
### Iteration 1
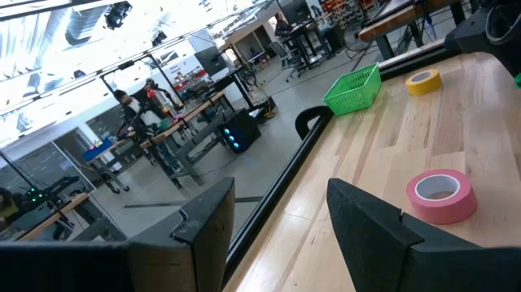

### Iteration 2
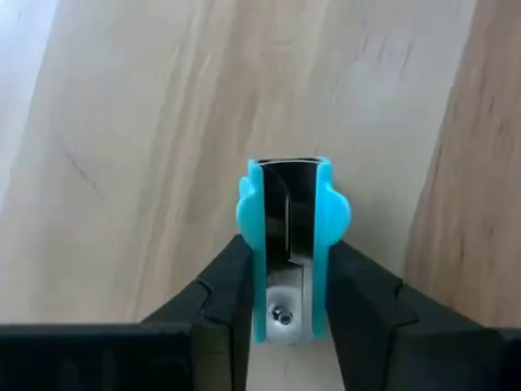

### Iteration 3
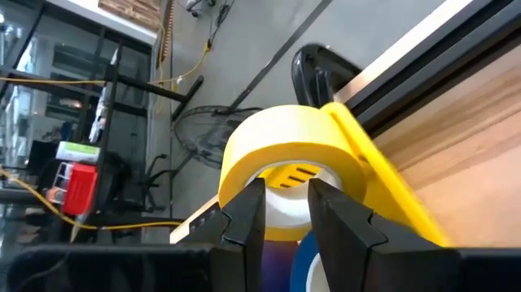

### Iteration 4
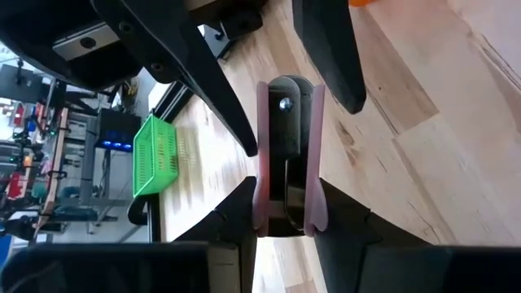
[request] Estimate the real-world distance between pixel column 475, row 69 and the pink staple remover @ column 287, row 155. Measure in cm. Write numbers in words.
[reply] twenty centimetres
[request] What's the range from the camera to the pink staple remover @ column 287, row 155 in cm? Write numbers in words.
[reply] nine centimetres
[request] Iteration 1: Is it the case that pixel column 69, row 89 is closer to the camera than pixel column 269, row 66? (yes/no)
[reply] yes
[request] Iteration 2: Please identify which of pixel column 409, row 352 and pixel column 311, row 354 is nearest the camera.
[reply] pixel column 409, row 352
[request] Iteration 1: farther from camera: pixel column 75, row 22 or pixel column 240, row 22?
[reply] pixel column 240, row 22
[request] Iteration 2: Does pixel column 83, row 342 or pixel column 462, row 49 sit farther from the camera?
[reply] pixel column 462, row 49
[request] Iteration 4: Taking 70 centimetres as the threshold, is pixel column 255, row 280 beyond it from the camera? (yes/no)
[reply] no
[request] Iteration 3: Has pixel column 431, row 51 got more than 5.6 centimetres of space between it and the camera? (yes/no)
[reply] yes
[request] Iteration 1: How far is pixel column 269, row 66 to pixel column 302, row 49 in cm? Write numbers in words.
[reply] sixty-eight centimetres
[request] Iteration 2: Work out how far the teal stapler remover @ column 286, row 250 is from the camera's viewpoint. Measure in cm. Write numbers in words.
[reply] ten centimetres
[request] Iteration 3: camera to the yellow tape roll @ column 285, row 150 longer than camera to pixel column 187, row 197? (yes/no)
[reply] no
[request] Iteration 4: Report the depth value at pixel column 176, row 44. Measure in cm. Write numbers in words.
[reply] nine centimetres
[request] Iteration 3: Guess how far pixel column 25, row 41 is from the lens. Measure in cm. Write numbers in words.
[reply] three hundred forty-five centimetres
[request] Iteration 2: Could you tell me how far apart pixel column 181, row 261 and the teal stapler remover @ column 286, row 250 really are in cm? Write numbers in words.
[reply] four centimetres
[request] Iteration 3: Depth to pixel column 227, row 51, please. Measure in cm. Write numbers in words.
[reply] two hundred thirty-three centimetres
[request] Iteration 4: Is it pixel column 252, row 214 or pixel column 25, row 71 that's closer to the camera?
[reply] pixel column 252, row 214
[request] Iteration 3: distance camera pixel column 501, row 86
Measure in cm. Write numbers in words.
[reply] eleven centimetres
